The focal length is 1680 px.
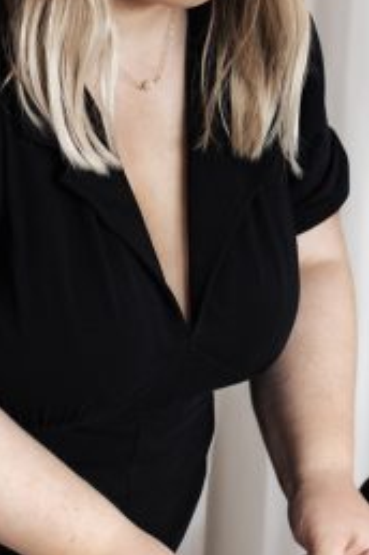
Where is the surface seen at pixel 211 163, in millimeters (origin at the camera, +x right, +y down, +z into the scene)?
(24, -102, 1507)

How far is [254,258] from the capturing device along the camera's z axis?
1512 millimetres

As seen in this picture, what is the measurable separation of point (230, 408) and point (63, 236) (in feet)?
3.08

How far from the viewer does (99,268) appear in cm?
138

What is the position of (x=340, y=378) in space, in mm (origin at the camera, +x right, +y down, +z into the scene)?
(150, 97, 1622)

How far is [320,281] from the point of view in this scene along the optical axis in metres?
1.66

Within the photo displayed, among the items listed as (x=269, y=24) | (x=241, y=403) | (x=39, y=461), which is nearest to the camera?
(x=39, y=461)

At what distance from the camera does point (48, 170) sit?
1348mm

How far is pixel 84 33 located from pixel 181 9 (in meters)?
0.21

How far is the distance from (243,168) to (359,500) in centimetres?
32

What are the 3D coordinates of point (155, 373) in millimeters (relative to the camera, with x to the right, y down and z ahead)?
(-25, 83, 1443)

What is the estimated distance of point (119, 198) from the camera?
1.39 meters

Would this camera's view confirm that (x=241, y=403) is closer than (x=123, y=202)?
No

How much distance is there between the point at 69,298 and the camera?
1.37 m

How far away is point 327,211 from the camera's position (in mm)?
1656

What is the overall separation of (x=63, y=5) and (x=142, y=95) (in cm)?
18

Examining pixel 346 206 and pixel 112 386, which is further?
pixel 346 206

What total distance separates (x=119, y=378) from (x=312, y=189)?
33 cm

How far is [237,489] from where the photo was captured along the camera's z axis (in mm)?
2296

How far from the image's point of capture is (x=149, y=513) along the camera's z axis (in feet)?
5.11

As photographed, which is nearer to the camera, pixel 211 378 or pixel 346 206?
pixel 211 378

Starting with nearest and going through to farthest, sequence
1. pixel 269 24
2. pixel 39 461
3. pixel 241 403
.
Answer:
1. pixel 39 461
2. pixel 269 24
3. pixel 241 403

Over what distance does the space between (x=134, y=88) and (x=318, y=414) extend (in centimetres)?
35
